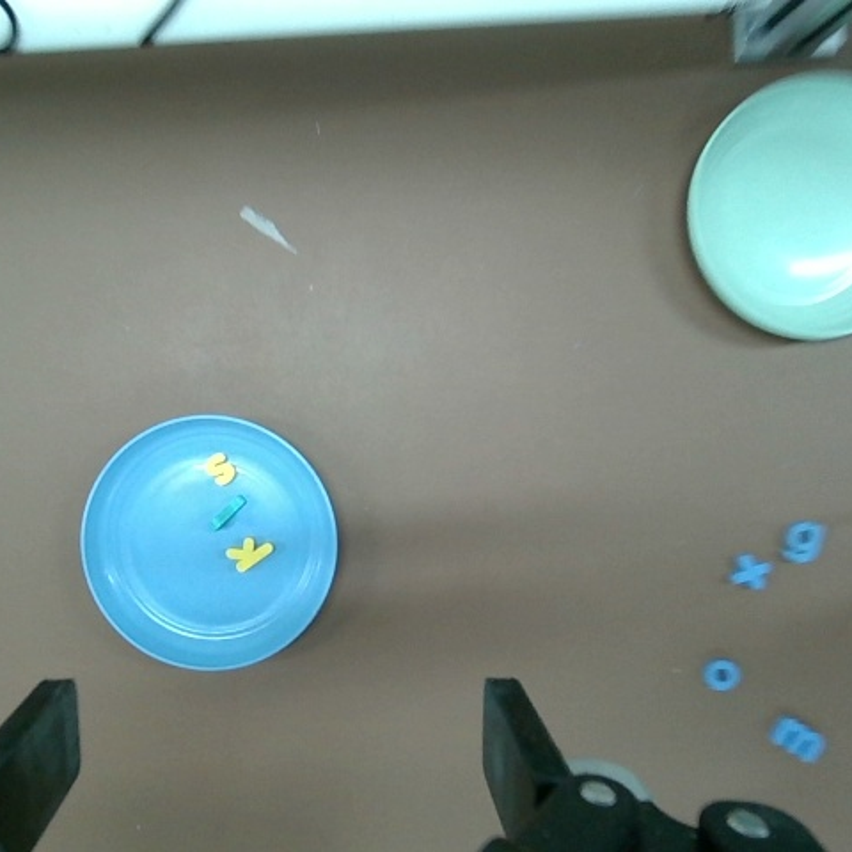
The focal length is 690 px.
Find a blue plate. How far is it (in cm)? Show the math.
Position in the image: (165, 584)
Opposite edges: (82, 543), (336, 543)
Apparent size = 336 - 82 = 254 px
True size ≈ 19.6 cm
Depth = focal length * true size / apparent size = 690 * 19.6 / 254 = 53.2 cm
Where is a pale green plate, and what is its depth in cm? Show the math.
Position in the image: (788, 194)
Opposite edges: (788, 78), (788, 336)
Apparent size = 336 - 78 = 258 px
True size ≈ 19.6 cm
Depth = focal length * true size / apparent size = 690 * 19.6 / 258 = 52.4 cm
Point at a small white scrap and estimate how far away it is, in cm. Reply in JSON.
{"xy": [247, 213], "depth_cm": 54.6}
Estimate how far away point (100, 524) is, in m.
0.535
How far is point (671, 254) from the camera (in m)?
0.545
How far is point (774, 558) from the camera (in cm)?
55.1
